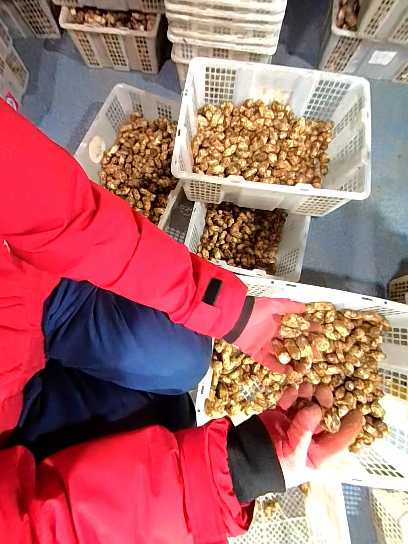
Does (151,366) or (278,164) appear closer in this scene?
(151,366)

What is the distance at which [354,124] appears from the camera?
2.080ft

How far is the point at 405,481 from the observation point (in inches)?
17.95

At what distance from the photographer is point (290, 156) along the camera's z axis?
0.699m

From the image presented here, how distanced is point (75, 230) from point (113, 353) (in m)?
0.180

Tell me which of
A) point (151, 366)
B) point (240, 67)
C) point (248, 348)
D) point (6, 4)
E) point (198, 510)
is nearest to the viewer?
point (198, 510)

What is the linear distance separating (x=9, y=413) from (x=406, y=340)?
75.9 centimetres

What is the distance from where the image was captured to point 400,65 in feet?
3.038

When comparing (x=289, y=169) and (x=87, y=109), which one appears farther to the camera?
(x=87, y=109)

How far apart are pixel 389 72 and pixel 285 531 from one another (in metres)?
1.681

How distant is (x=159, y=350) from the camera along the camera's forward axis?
1.080 ft

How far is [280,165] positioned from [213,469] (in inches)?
27.59

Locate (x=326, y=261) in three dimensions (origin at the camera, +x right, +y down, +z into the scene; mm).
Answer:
(445, -39, 856)

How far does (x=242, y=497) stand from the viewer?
25.1 centimetres

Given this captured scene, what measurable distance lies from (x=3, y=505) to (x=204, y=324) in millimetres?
262

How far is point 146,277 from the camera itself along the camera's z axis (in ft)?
1.027

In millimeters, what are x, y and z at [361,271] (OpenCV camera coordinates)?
(565, -2, 850)

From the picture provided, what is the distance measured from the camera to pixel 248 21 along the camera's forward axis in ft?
2.329

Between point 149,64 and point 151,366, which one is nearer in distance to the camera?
point 151,366

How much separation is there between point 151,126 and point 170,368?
840 mm

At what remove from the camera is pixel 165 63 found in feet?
3.042

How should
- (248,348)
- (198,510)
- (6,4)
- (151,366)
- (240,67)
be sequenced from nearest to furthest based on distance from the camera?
(198,510) → (151,366) → (248,348) → (240,67) → (6,4)

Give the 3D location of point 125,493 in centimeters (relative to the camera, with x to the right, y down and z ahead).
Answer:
(-7.9, 22.5, 24.0)
